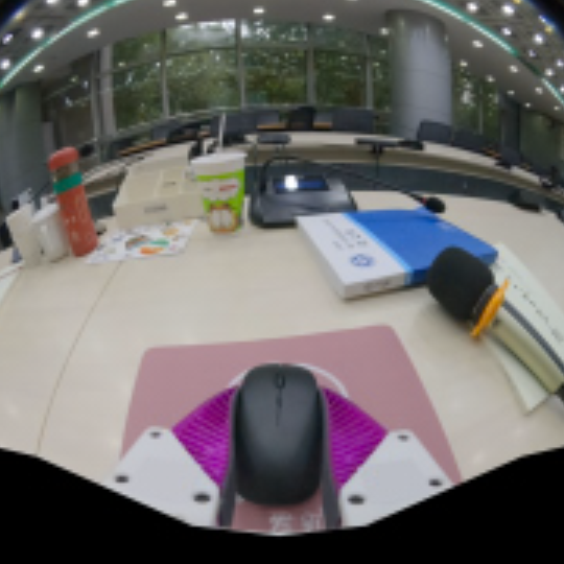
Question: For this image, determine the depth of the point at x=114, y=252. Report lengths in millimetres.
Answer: 443

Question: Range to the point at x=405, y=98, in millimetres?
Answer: 2941

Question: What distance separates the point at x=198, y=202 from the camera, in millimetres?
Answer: 526

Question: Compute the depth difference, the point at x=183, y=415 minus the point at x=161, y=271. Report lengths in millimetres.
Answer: -187

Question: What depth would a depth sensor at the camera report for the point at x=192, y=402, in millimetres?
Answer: 207

